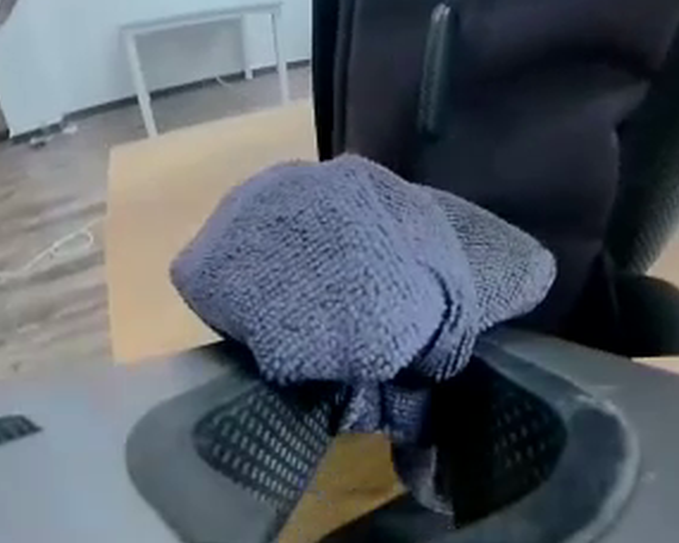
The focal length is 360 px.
Operator: What's farther from the viewpoint: the spot at (113, 244) or the spot at (153, 96)? Format: JSON
Robot: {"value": "spot at (153, 96)"}
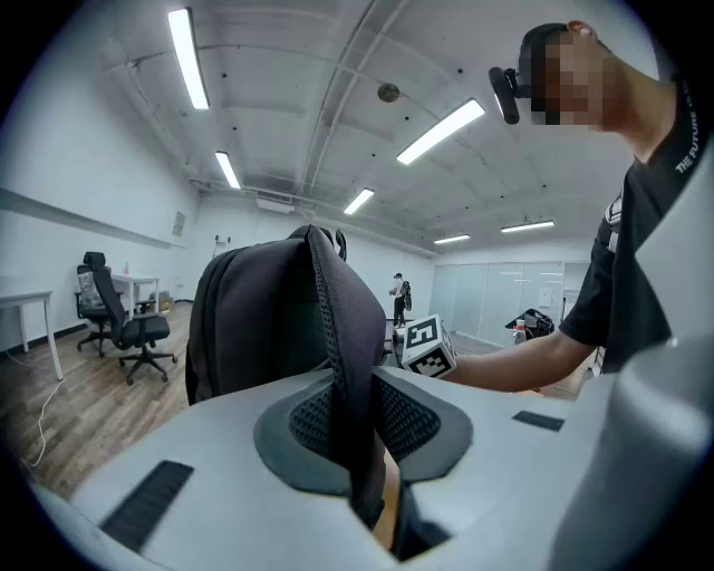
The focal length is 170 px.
Operator: What's farther from the viewpoint: the spot at (374, 172) or the spot at (345, 199)? Format: JSON
Robot: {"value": "spot at (345, 199)"}
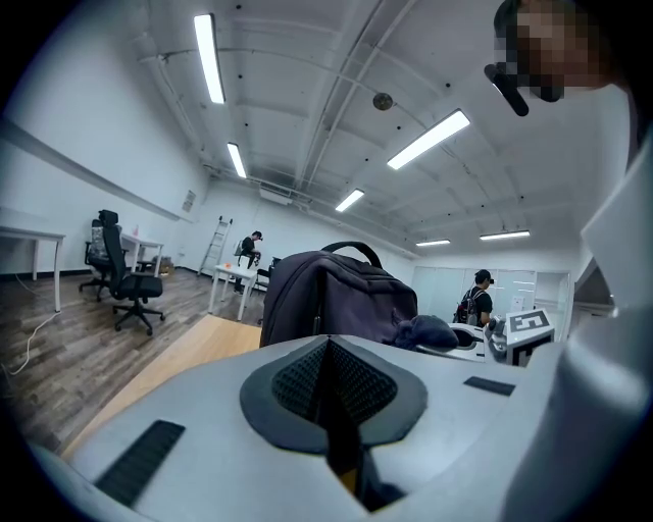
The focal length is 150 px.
Operator: What's farther from the viewpoint: the backpack @ (338, 296) or the spot at (285, 144)? Format: JSON
Robot: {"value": "spot at (285, 144)"}
